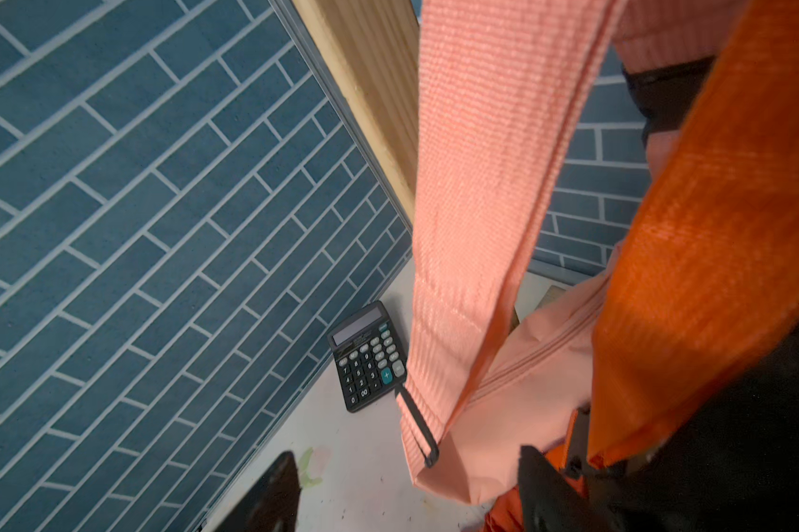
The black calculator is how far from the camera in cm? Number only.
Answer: 53
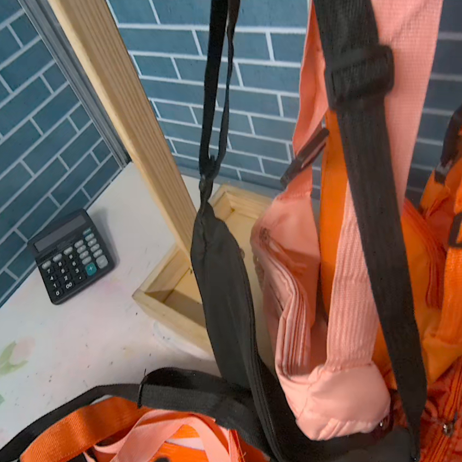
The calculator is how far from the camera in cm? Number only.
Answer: 66
